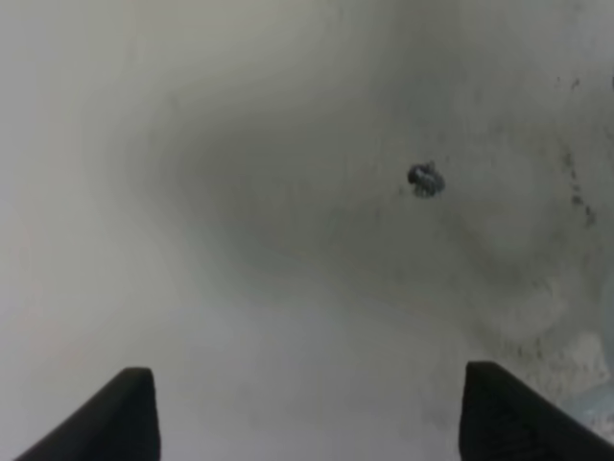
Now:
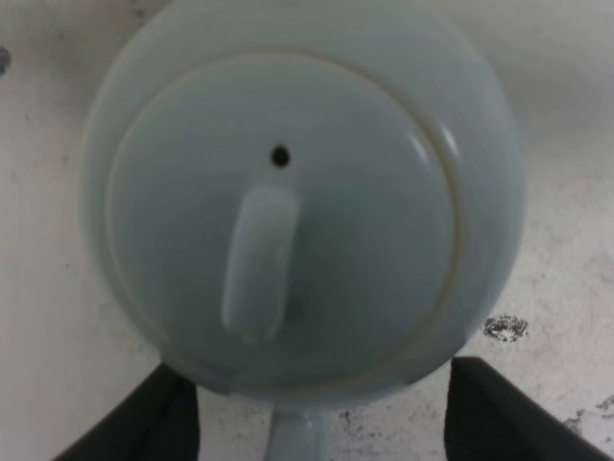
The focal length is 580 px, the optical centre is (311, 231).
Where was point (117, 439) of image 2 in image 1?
on the gripper
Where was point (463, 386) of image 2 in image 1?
on the gripper
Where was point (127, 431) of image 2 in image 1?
on the gripper
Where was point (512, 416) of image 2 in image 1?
on the gripper
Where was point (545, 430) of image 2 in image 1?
on the gripper
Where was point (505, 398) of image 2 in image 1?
on the gripper
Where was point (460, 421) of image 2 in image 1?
on the gripper
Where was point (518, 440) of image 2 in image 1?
on the gripper
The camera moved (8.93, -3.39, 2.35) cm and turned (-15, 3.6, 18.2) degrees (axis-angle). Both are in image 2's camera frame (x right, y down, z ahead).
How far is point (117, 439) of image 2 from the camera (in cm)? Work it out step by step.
Match in image 1: it moves with the camera, so can't triangulate
Depth by eye ≈ 8.7 cm
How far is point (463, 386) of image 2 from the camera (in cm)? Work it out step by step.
Match in image 1: it moves with the camera, so can't triangulate
Depth by eye ≈ 11.1 cm
